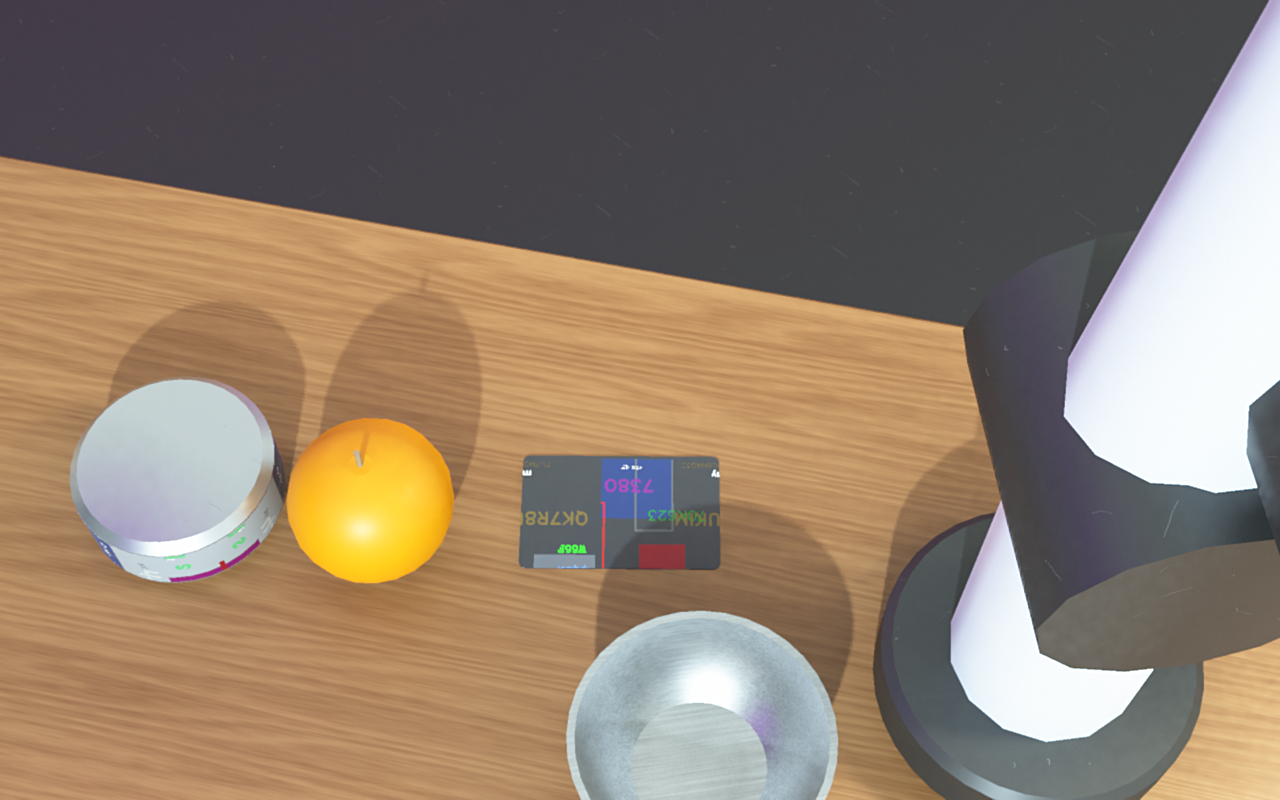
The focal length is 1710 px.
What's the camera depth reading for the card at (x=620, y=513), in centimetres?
About 73.8 cm
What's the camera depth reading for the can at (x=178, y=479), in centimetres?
About 70.8 cm
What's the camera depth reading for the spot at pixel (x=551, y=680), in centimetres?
About 70.1 cm
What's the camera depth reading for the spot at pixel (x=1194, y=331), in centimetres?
About 42.6 cm
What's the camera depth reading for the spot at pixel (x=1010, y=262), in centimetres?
About 160.3 cm
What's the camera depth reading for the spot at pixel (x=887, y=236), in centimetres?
About 161.8 cm
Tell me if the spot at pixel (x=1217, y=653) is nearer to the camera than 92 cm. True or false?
True
